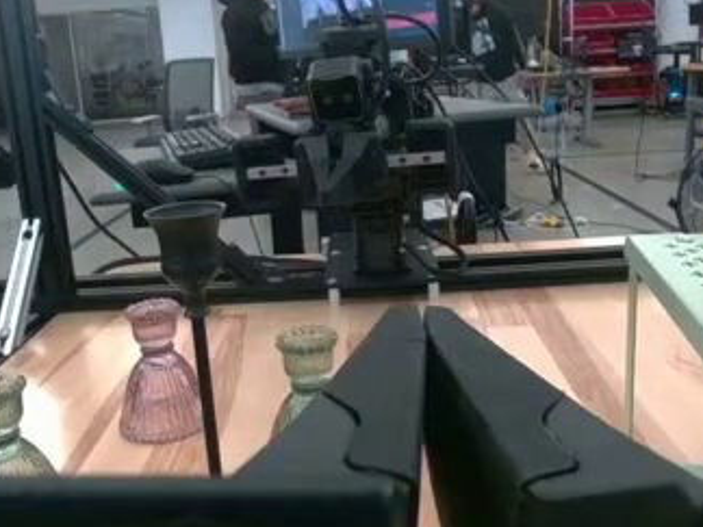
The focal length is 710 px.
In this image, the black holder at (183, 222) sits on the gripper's left.
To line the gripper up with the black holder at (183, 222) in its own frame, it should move 77 mm to the left and 41 mm down.
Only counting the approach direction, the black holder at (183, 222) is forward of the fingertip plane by 153 mm.
